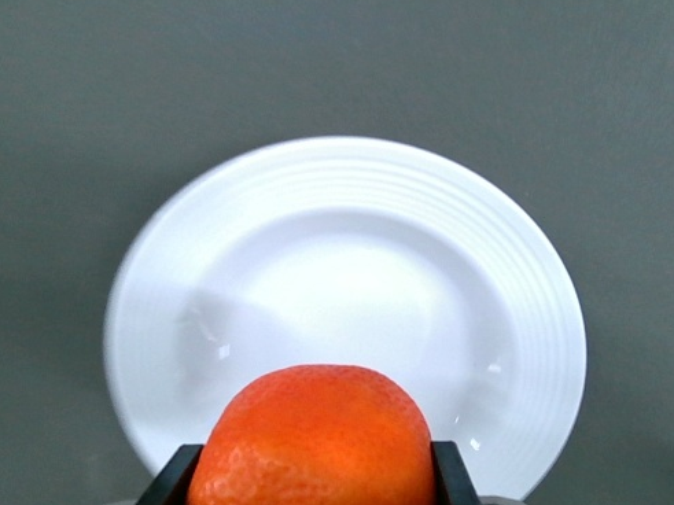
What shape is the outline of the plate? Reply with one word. Round
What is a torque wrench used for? It is used to tighten a bolt or nut to a specific torque.
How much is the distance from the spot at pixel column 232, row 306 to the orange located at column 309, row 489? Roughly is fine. 157 mm
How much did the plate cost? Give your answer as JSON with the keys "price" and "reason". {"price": null, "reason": "The photo doesn't show what the plate cost."}
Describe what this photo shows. A shiny white plate with fine rings around its rim sits on a plain grey surface. In front of it, at the bottom of the view, a reddish-orange fruit is held between the dark fingertips of a gripper. There is nothing on the visible part of the plate.
